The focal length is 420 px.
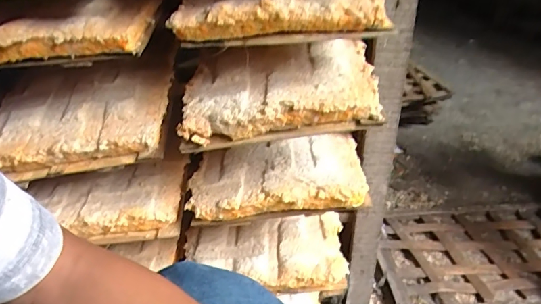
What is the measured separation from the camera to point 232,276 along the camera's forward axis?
347 millimetres

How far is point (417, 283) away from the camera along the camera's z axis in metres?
0.905

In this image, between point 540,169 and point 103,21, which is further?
point 540,169

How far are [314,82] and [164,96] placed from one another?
205 mm

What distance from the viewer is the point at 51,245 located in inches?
10.27

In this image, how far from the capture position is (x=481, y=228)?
110.1 cm

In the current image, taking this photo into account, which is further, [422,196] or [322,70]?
[422,196]

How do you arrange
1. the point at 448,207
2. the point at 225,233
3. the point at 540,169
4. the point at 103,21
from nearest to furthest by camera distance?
the point at 103,21
the point at 225,233
the point at 448,207
the point at 540,169

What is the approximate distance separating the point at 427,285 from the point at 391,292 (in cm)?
8.4

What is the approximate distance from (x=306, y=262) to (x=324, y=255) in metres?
0.034

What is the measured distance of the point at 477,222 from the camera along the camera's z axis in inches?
43.99

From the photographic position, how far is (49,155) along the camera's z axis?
48.8cm

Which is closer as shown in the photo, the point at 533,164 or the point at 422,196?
the point at 422,196

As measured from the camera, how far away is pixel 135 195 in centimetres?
58.0

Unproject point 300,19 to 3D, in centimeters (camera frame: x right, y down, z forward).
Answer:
(3.0, -13.0, 41.6)

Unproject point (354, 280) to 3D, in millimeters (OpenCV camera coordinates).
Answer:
(157, 240, 791)

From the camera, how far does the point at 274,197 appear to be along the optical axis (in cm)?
51.1

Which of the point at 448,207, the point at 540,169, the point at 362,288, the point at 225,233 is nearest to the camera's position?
the point at 225,233

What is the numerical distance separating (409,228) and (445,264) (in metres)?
0.147

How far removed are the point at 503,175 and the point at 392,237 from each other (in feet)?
1.879

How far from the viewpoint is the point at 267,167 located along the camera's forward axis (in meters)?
0.572

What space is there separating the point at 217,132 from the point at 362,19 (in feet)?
0.628

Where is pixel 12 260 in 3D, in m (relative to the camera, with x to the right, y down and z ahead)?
(-0.146, 0.061, 0.239)
